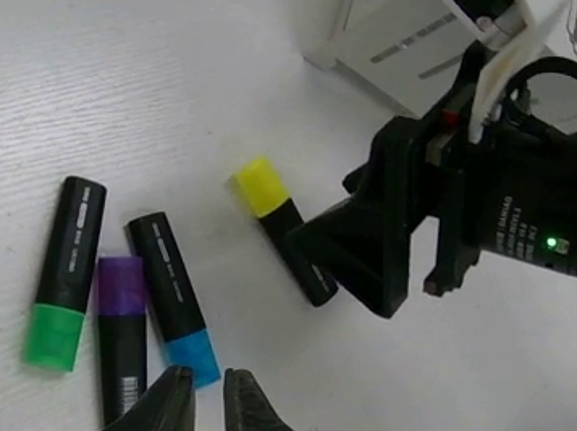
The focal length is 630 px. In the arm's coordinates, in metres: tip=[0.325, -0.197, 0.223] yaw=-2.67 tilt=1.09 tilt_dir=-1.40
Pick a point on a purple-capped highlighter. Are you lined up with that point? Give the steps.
Purple-capped highlighter: pixel (122, 276)
Going straight down, the gripper lands at: (24, 382)
Gap right in the image ≈ 0.046 m
Gap up in the image ≈ 0.057 m
Image right, in the arm's axes = (cos(yaw), sin(yaw)) = (cos(-2.67), sin(-2.67)) = (-0.891, -0.454)
Image up, in the arm's axes = (-sin(yaw), cos(yaw)) = (0.454, -0.891)
Move = gap right * image right + gap up * image up = 0.046 * (-0.891, -0.454) + 0.057 * (0.454, -0.891) = (-0.015, -0.072) m
New position = tip + move = (0.325, -0.197) + (-0.015, -0.072) = (0.310, -0.269) m
Length of the move = sqrt((-0.015)^2 + (-0.072)^2) = 0.074 m
Lined up (within 0.02 m)? 0.074 >= 0.02, so no
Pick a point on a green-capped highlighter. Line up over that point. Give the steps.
Green-capped highlighter: pixel (63, 286)
Going straight down, the gripper lands at: (24, 382)
Gap right in the image ≈ 0.015 m
Gap up in the image ≈ 0.050 m
Image right, in the arm's axes = (cos(yaw), sin(yaw)) = (cos(-2.67), sin(-2.67)) = (-0.891, -0.454)
Image up, in the arm's axes = (-sin(yaw), cos(yaw)) = (0.454, -0.891)
Move = gap right * image right + gap up * image up = 0.015 * (-0.891, -0.454) + 0.050 * (0.454, -0.891) = (0.009, -0.051) m
New position = tip + move = (0.325, -0.197) + (0.009, -0.051) = (0.334, -0.248) m
Length of the move = sqrt(0.009^2 + (-0.051)^2) = 0.052 m
Lined up before moving (within 0.02 m)? 0.052 >= 0.02, so no
